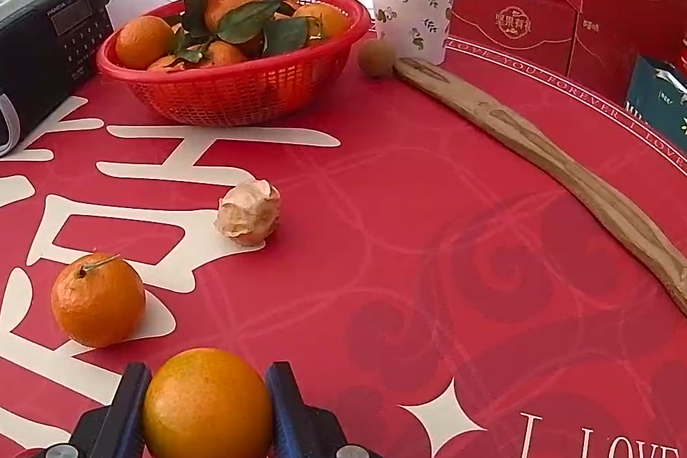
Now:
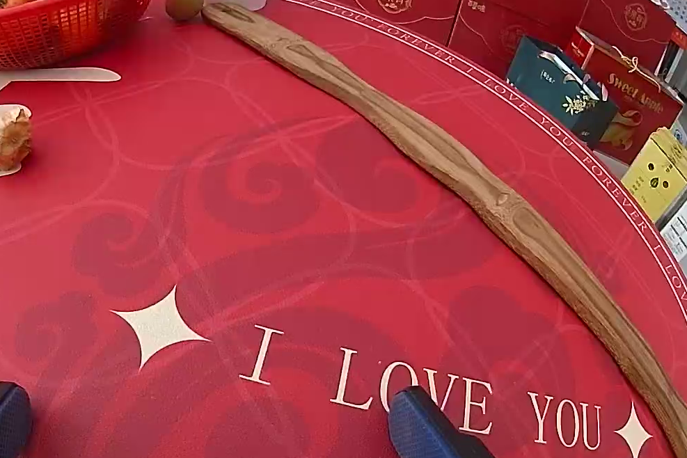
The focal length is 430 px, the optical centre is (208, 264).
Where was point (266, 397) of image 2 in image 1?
out of view
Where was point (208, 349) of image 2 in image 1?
[486, 438]
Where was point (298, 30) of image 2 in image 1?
[486, 89]
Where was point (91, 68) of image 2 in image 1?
[305, 130]
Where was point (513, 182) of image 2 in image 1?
[685, 251]
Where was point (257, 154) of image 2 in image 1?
[494, 236]
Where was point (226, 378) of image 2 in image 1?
out of view
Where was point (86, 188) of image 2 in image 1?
[345, 272]
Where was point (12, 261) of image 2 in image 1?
[283, 352]
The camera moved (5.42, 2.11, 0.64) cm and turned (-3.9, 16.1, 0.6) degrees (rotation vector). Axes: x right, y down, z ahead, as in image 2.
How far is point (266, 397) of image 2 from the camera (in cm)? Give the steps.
Same point in image 1: out of view, so can't triangulate
Depth by eye ≈ 11.5 cm
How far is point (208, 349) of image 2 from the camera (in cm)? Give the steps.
Same point in image 1: (486, 438)
Lens distortion: too large to triangulate
Depth by eye ≈ 12.4 cm
